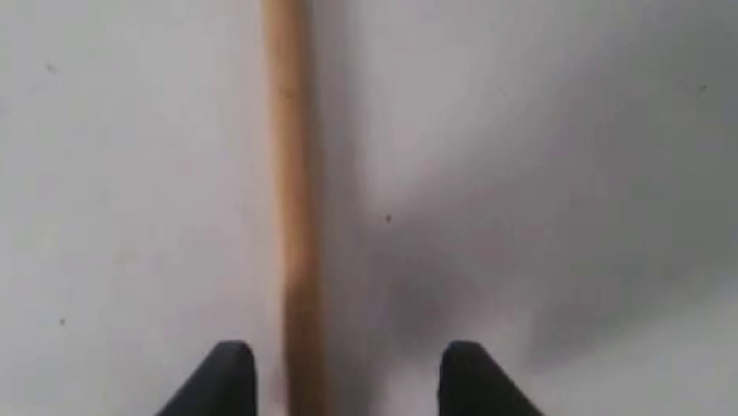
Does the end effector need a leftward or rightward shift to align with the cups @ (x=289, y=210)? Not visible.
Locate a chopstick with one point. (x=281, y=130)
